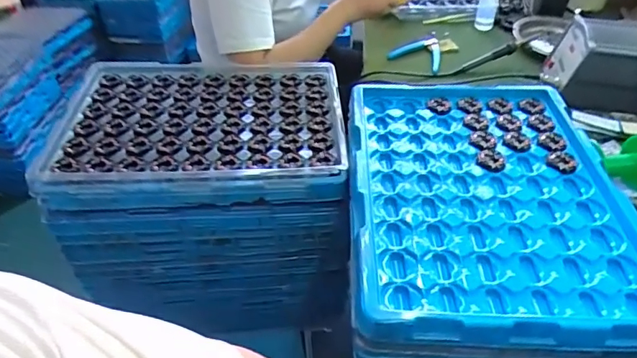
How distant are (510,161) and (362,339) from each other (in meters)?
0.281

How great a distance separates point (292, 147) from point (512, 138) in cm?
26.7

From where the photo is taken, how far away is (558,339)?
0.377m

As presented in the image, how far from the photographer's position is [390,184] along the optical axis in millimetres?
527

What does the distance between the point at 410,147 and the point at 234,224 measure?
23.2 cm

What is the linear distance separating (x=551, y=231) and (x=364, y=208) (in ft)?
0.605

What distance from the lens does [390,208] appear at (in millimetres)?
497

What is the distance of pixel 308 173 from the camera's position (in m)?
0.564

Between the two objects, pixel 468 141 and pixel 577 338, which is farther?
pixel 468 141

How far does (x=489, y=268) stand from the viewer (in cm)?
43.6

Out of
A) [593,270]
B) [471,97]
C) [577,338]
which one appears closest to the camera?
[577,338]

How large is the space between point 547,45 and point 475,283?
2.129 feet

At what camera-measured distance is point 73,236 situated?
1.917ft

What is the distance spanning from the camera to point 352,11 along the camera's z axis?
0.889 meters

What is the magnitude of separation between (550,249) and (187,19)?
1.960 m

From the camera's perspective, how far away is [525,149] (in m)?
0.564

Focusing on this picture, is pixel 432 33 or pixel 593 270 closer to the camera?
pixel 593 270

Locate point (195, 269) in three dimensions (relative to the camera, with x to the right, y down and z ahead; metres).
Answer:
(-0.163, 0.120, 0.642)

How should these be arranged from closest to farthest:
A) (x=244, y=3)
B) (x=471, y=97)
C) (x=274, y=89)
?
(x=471, y=97), (x=274, y=89), (x=244, y=3)

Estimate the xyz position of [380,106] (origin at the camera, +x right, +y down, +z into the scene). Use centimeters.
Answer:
(8.2, -9.6, 63.4)

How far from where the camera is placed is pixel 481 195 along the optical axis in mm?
506

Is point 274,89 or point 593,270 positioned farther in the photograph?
point 274,89

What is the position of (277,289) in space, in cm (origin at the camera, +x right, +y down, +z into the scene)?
(-5.9, 15.9, 69.6)
